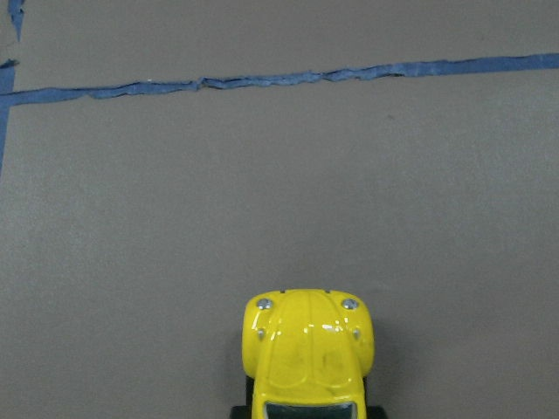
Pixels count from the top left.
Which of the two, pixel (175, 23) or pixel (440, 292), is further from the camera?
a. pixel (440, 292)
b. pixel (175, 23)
b

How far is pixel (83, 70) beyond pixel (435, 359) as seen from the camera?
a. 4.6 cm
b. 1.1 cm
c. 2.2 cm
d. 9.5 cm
a

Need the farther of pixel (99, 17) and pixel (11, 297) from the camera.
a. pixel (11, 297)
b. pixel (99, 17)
b

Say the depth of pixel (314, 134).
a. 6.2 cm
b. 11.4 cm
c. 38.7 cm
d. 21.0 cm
d

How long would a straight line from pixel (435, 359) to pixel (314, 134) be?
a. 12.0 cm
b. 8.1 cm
a

